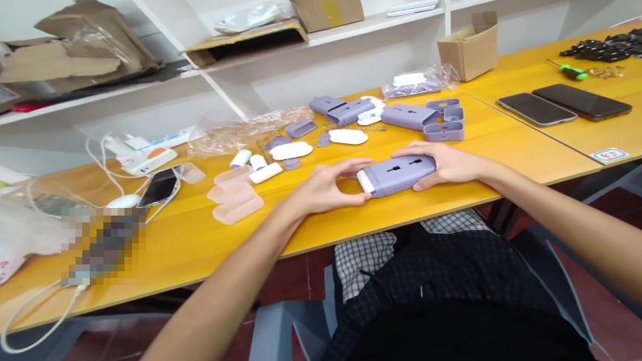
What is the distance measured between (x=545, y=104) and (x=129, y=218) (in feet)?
2.924

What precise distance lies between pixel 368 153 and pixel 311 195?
20.6cm

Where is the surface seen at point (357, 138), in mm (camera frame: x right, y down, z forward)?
(83, -127, 533)

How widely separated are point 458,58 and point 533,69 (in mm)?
232

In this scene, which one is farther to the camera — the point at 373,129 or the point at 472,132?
the point at 373,129

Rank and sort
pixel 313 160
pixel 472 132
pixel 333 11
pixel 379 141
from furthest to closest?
pixel 333 11 → pixel 313 160 → pixel 379 141 → pixel 472 132

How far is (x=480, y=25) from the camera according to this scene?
0.515 m

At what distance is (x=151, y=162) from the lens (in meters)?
0.753

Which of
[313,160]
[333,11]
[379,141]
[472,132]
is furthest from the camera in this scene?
[333,11]

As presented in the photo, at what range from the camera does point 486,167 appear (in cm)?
30.3

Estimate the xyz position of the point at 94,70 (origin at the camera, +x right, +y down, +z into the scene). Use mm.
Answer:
(-559, -373, 667)

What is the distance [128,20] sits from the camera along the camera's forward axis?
682 millimetres

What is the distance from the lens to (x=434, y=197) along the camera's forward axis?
14.39 inches

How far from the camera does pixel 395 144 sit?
0.497 metres

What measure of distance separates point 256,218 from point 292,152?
0.201m

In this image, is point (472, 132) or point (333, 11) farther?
point (333, 11)

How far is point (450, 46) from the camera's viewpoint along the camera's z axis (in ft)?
1.670

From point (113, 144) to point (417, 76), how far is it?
0.924m

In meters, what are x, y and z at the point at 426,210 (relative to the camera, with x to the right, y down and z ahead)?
(0.161, 0.061, 0.363)

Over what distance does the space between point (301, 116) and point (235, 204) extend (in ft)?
1.204

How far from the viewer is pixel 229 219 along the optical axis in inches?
18.73

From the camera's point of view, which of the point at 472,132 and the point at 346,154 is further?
the point at 346,154

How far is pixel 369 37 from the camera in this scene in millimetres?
811
